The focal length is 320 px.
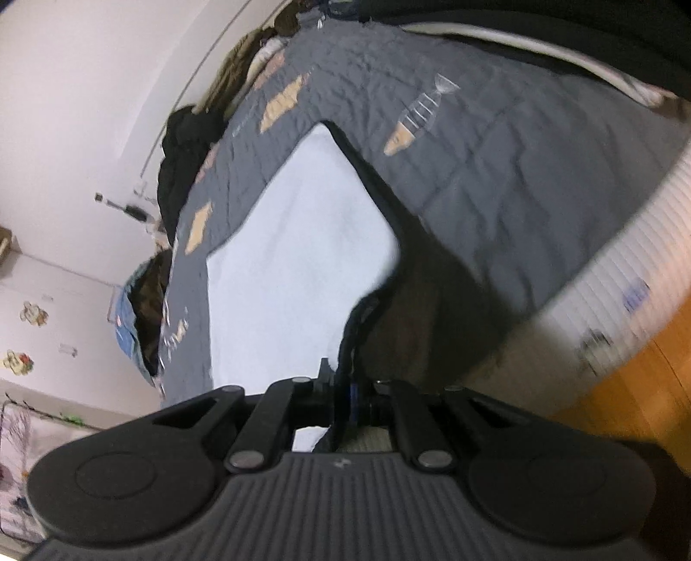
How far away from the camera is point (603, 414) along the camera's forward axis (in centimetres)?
15.2

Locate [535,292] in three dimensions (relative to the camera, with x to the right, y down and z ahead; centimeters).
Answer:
(14.7, 0.3, 21.1)

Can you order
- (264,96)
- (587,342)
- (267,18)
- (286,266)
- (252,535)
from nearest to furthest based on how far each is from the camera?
(252,535) < (587,342) < (286,266) < (264,96) < (267,18)

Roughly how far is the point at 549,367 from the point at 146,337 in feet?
4.904

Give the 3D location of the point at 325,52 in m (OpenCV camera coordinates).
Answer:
(-0.045, -0.680, 0.741)

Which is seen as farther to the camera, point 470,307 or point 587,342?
point 470,307

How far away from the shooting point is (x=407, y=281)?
305 millimetres

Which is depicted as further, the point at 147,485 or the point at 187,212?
the point at 187,212

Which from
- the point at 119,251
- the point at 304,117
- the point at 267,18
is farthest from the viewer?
the point at 119,251

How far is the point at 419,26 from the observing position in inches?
14.83

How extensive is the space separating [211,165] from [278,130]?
659 millimetres

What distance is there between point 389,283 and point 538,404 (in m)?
0.182

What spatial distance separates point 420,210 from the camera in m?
0.321

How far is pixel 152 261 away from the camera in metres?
1.499

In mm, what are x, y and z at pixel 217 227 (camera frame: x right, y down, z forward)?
(-356, -177, 867)

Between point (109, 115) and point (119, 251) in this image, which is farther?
point (119, 251)

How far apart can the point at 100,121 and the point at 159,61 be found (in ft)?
1.786

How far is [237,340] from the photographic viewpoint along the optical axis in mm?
532

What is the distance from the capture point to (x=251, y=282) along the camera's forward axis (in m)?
0.549

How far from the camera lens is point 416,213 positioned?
32.5cm

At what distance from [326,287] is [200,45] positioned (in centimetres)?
179.5

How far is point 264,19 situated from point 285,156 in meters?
1.358

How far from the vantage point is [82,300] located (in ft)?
6.491
